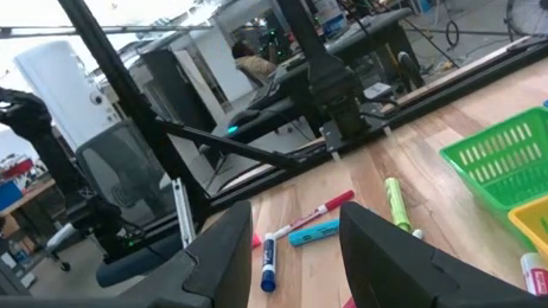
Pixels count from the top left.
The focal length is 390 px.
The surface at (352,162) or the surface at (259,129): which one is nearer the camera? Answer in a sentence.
The surface at (352,162) is nearer the lens.
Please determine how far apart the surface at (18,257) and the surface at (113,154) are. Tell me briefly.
Straight line: 2.00 m.
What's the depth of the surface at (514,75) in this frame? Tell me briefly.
About 0.68 m.
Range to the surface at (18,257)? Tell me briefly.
Maybe 3.46 m.
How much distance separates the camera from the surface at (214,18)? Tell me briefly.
Somewhere near 4.27 m.
